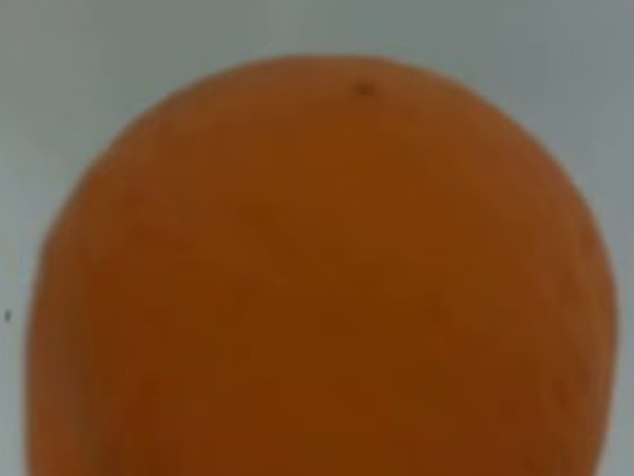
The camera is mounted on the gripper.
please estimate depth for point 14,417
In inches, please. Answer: 10.6 in
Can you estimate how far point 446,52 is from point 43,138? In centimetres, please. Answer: 8.0 cm
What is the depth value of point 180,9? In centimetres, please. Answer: 25.9 cm
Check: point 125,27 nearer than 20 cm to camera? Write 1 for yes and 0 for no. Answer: 0
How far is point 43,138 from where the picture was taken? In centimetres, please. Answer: 26.2 cm
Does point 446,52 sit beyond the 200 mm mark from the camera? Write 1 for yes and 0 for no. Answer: 1
